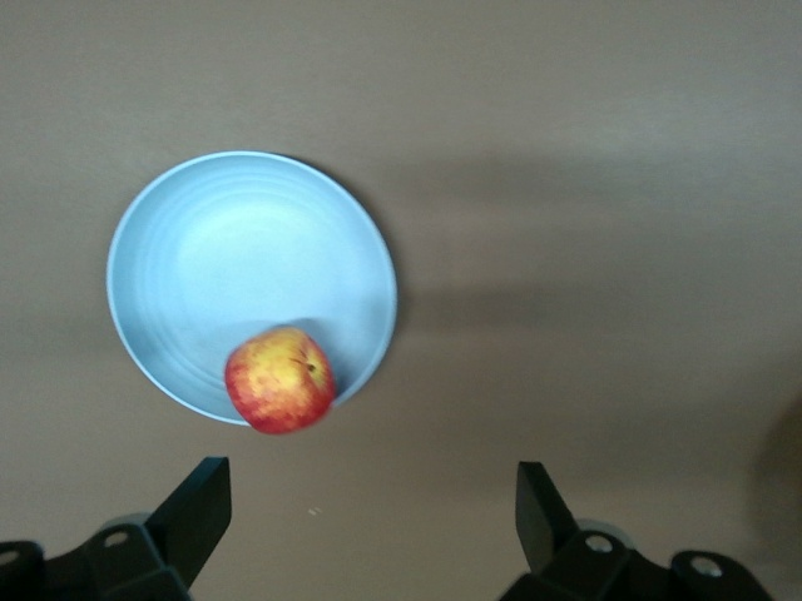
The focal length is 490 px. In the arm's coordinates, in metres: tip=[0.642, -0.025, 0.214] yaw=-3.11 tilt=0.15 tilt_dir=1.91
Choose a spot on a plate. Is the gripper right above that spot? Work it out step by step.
Plate: pixel (239, 263)
Going straight down, the gripper lands at: (377, 327)
Offset right in the image: about -0.098 m
Offset up in the image: about 0.049 m
Image right, in the arm's axes = (cos(yaw), sin(yaw)) = (cos(-3.11), sin(-3.11)) = (-1.000, -0.032)
Image up, in the arm's axes = (-sin(yaw), cos(yaw)) = (0.032, -1.000)
Move = offset right * image right + offset up * image up = -0.098 * (-1.000, -0.032) + 0.049 * (0.032, -1.000) = (0.100, -0.046) m
Target = tip + move = (0.642, -0.025) + (0.100, -0.046) = (0.742, -0.071) m
Distance to move = sqrt(0.100^2 + (-0.046)^2) = 0.110 m
Lined up (within 0.02 m)? 0.110 >= 0.02, so no
